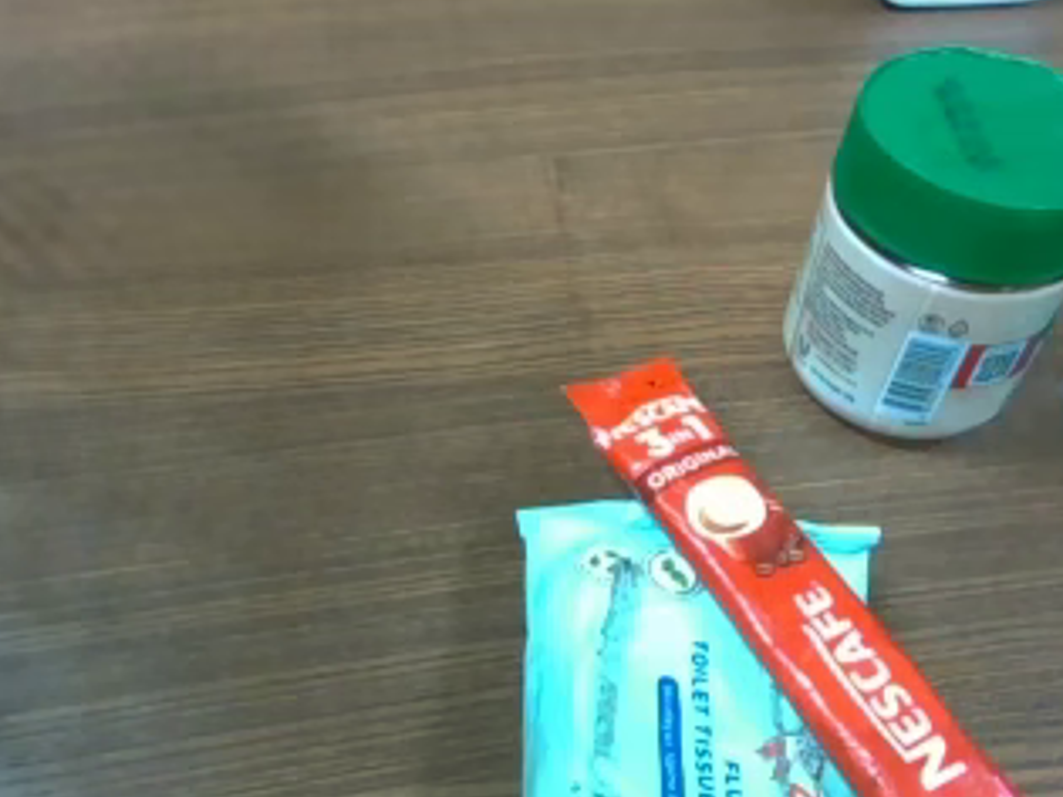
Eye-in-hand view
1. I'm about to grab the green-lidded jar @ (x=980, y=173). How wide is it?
2.5 inches wide.
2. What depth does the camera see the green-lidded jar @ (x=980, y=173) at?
Estimated at 9.7 inches.
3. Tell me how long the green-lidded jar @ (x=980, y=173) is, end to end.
Probably 3.9 inches.
